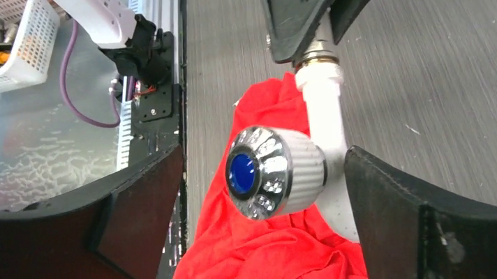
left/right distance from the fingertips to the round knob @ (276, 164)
0.7 centimeters to the right
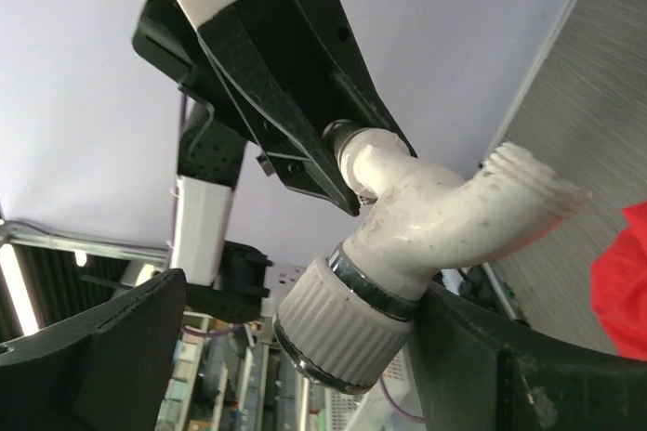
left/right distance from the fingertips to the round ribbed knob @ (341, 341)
1.5 centimeters to the right
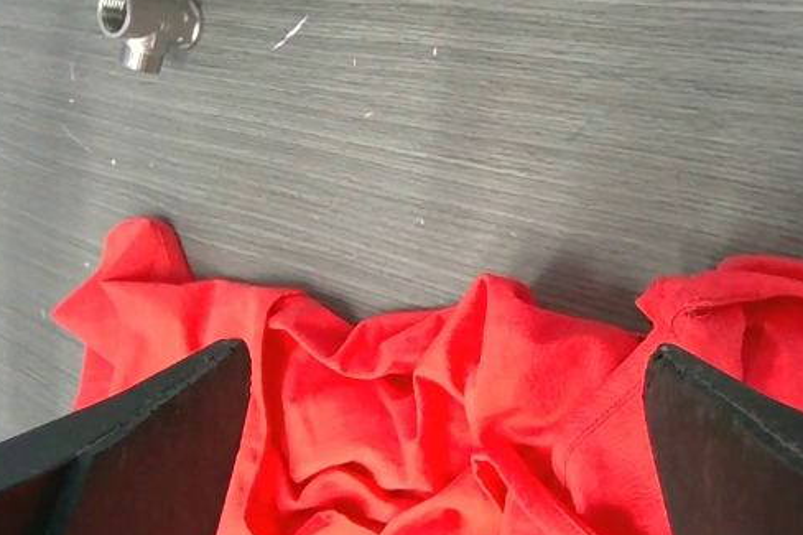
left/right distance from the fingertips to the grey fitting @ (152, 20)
14.4 centimeters to the left
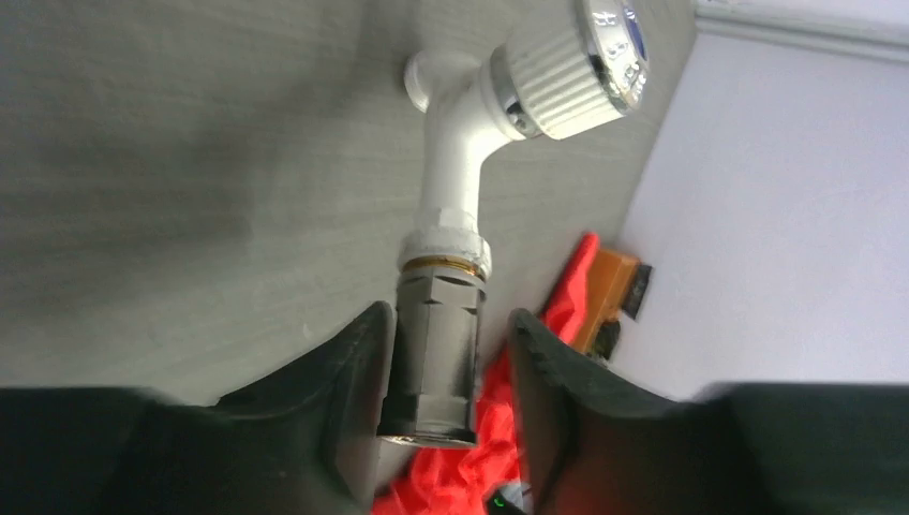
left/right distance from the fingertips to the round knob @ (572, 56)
3.3 centimeters to the right
